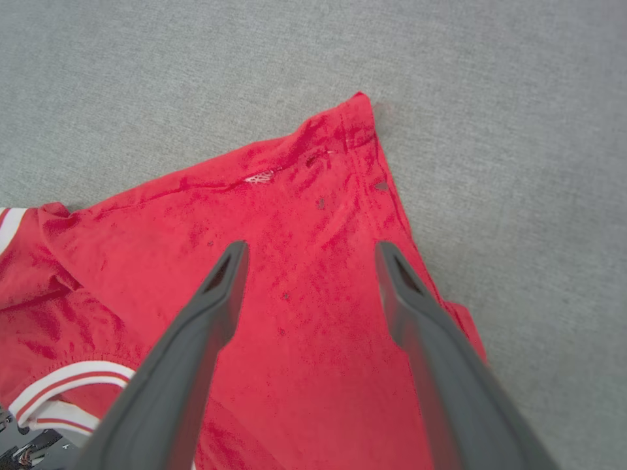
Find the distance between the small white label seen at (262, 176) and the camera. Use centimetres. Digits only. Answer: 20.7
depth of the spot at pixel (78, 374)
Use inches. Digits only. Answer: 8.4
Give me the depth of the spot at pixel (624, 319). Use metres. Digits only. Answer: 0.167
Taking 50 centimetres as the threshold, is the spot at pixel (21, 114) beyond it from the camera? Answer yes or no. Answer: No
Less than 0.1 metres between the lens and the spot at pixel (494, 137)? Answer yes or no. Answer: No
